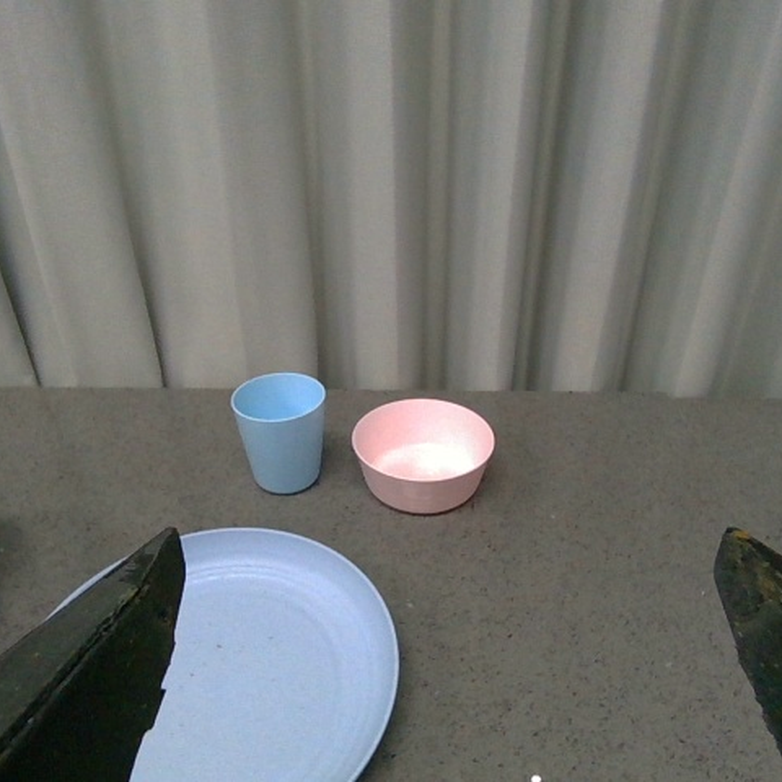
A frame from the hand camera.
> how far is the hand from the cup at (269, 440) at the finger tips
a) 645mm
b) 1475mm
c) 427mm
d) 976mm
c
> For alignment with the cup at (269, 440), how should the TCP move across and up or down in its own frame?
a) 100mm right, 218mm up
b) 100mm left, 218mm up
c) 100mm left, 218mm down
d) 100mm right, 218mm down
c
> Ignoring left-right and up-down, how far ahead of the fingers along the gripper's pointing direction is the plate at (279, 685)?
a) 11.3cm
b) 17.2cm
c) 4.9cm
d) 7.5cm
b
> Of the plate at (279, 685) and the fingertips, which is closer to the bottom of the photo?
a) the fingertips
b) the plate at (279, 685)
b
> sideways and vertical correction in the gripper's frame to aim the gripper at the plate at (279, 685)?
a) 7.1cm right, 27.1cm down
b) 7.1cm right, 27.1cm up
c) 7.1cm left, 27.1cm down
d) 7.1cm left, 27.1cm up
c
